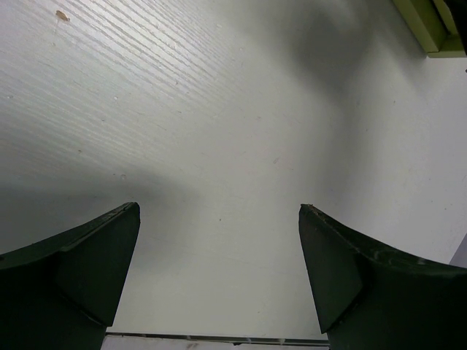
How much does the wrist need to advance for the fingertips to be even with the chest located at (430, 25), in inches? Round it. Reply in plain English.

The axial distance from the jaws to the chest located at (430, 25) is 9 in.

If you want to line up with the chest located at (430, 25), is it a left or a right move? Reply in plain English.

To bring the tool in line with the chest located at (430, 25), nudge it right.

